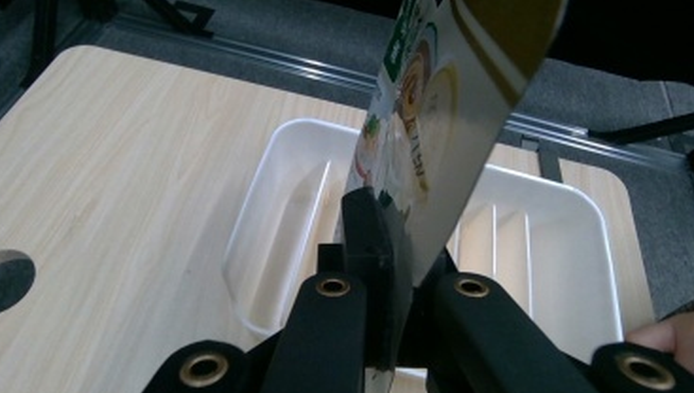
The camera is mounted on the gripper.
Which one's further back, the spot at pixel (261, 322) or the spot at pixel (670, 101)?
The spot at pixel (670, 101), I'd say.
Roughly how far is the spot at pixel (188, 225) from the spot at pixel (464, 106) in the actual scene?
About 310 mm apart.
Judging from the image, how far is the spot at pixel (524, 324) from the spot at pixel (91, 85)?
453 mm or so.
